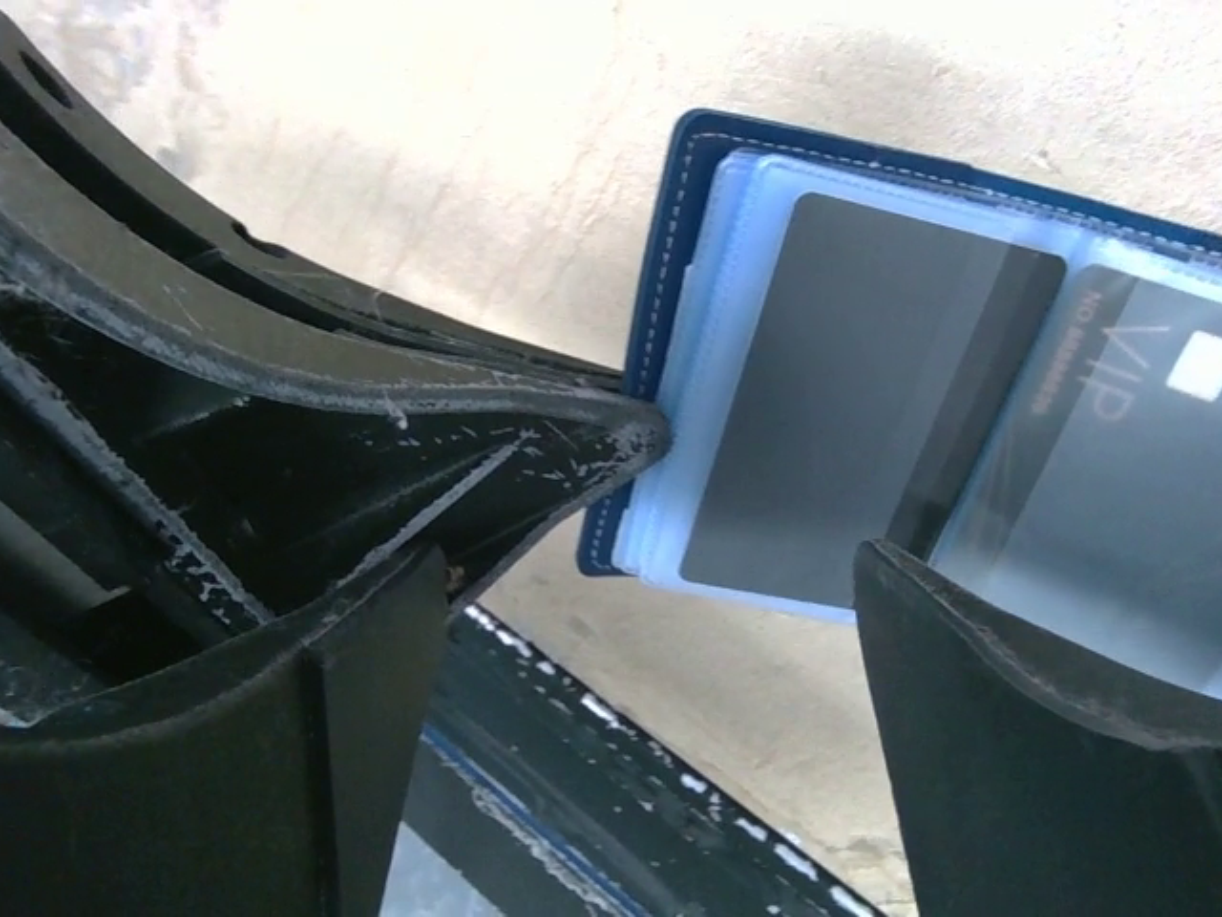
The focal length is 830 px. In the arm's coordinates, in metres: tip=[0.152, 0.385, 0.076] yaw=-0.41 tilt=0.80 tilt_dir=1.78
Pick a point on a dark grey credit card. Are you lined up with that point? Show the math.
Dark grey credit card: pixel (907, 304)
Going straight down, the gripper lands at: (723, 511)
Gap right in the picture: about 0.032 m
Gap up in the picture: about 0.043 m
Picture right, in the arm's axes = (cos(yaw), sin(yaw)) = (cos(-0.41), sin(-0.41)) = (0.917, -0.399)
Picture up, in the arm's axes = (-sin(yaw), cos(yaw)) = (0.399, 0.917)
Move = gap right * picture right + gap up * picture up = 0.032 * (0.917, -0.399) + 0.043 * (0.399, 0.917) = (0.047, 0.027) m
Target = tip + move = (0.152, 0.385) + (0.047, 0.027) = (0.199, 0.412) m
Distance to move = sqrt(0.047^2 + 0.027^2) = 0.054 m
Lined up (within 0.02 m)? 0.054 >= 0.02, so no
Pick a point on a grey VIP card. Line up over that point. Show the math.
Grey VIP card: pixel (1196, 421)
Going straight down, the gripper lands at: (723, 511)
Gap right in the picture: about 0.082 m
Gap up in the picture: about 0.024 m
Picture right, in the arm's axes = (cos(yaw), sin(yaw)) = (cos(-0.41), sin(-0.41)) = (0.917, -0.399)
Picture up, in the arm's axes = (-sin(yaw), cos(yaw)) = (0.399, 0.917)
Move = gap right * picture right + gap up * picture up = 0.082 * (0.917, -0.399) + 0.024 * (0.399, 0.917) = (0.085, -0.011) m
Target = tip + move = (0.152, 0.385) + (0.085, -0.011) = (0.237, 0.374) m
Distance to move = sqrt(0.085^2 + (-0.011)^2) = 0.086 m
Already lined up (within 0.02 m)? 0.086 >= 0.02, so no
